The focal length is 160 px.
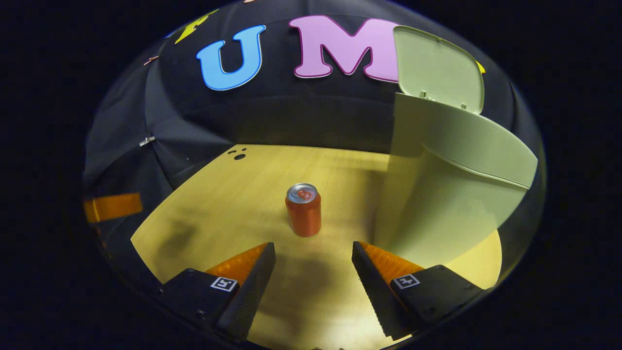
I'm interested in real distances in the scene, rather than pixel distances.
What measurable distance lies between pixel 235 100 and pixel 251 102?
0.256 feet

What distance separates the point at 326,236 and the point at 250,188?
29.2cm

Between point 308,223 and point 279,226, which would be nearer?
point 308,223

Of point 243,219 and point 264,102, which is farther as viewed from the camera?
point 264,102

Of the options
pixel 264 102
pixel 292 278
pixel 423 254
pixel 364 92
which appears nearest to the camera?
pixel 423 254

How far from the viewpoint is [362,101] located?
16.34 inches

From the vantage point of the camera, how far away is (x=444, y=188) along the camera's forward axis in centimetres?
9.0

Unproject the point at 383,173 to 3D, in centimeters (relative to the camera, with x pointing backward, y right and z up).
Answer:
(-47.5, 23.8, 2.5)

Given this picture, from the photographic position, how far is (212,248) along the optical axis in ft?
0.893

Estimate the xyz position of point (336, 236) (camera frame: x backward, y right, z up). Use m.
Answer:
(-0.301, 0.052, -0.132)

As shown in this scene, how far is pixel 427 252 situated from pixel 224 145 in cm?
94.8

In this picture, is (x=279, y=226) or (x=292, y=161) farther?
(x=292, y=161)

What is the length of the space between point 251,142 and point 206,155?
31.3cm

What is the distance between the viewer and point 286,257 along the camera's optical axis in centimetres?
26.6

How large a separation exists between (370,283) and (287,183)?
16.19 inches

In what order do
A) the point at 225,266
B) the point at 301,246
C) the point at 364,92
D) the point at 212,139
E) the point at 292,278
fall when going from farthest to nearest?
the point at 212,139
the point at 364,92
the point at 301,246
the point at 292,278
the point at 225,266

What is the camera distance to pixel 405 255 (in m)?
0.165

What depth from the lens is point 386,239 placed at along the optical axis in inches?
7.53

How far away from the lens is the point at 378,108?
41.6 centimetres

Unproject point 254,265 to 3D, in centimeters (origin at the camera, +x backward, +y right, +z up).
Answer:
(-9.6, -4.2, -7.2)

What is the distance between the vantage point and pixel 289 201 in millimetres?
253

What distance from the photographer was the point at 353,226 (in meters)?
0.320

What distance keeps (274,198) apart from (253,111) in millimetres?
416
